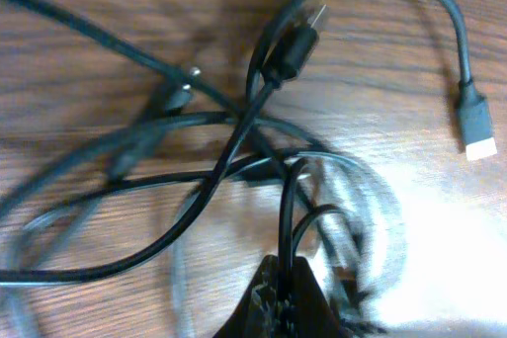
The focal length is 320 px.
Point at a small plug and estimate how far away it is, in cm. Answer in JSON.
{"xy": [474, 117], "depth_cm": 16.9}
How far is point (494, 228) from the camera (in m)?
0.23
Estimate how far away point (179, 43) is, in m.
0.10
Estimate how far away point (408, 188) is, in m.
0.17
